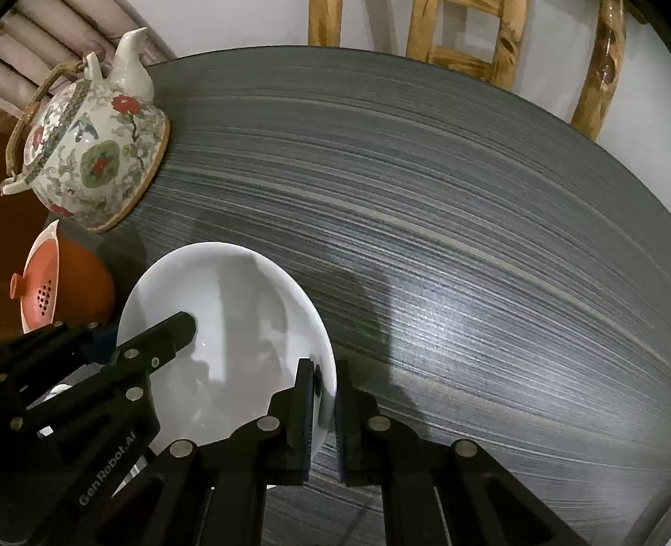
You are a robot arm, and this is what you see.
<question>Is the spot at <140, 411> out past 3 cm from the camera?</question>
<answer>yep</answer>
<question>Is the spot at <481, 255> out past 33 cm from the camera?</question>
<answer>nope</answer>
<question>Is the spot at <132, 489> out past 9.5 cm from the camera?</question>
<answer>nope</answer>
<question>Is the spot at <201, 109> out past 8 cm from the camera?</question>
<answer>yep</answer>
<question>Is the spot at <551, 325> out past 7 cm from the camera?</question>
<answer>yep</answer>
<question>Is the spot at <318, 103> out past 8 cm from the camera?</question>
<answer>yep</answer>
